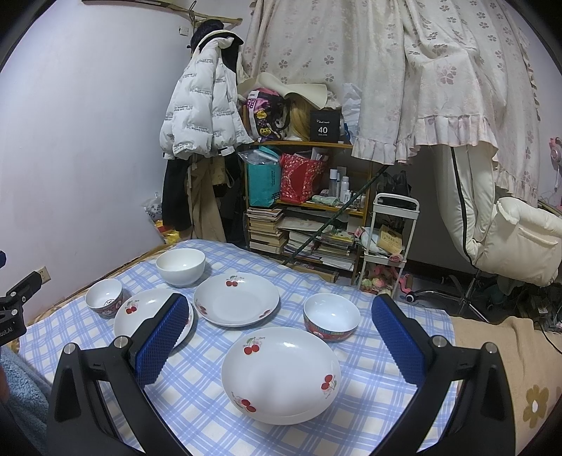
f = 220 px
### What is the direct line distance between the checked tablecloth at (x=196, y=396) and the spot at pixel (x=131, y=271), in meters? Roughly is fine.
0.47 meters

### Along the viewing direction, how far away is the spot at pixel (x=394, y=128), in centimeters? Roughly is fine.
74 centimeters

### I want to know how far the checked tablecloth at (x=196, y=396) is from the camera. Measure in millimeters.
251 millimeters

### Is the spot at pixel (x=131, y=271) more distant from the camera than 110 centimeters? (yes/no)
no

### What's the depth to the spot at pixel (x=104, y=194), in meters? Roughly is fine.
0.96 meters

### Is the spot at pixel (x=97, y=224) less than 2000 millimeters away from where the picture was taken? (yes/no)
yes

